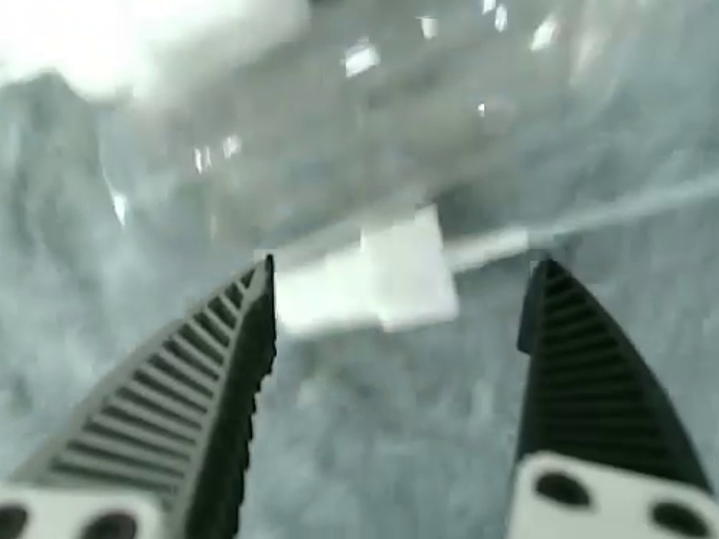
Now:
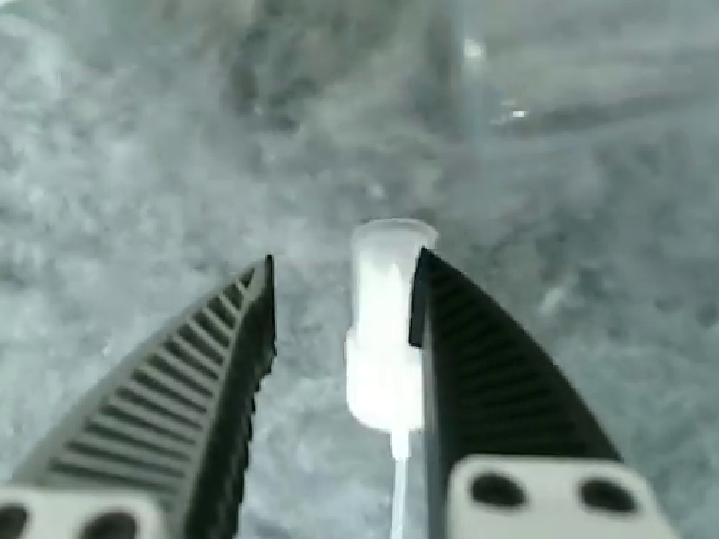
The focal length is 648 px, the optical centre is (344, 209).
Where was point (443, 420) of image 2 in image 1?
on the gripper
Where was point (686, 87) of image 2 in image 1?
[389, 188]
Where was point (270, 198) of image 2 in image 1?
[53, 317]
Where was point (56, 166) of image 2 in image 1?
out of view
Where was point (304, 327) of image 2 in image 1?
hidden
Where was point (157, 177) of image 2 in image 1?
out of view
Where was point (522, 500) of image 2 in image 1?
on the gripper
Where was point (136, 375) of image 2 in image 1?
on the gripper
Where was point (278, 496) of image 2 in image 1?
out of view
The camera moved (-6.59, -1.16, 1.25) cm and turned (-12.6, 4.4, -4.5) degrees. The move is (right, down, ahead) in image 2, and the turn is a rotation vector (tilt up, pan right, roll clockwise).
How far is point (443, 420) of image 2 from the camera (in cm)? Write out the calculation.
Same point in image 1: it moves with the camera, so can't triangulate
Depth by eye ≈ 8.9 cm
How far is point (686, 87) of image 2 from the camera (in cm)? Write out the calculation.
Same point in image 1: (389, 188)
Lens distortion: small
With the camera's turn undone = (389, 188) rotated by (12.6, -4.4, 4.5) degrees = (347, 44)
Shift in x = 347 - 686 = -339 px
Pixels from centre = 347 - 344 = 3 px
Depth = (focal length × move right - pixels from centre × move ahead) / shift = (648 × (-6.59) - 3 × 1.25) / (-339) = (-4270.32 - 3.75) / (-339) = -4274.07 / (-339) = 12.6 cm
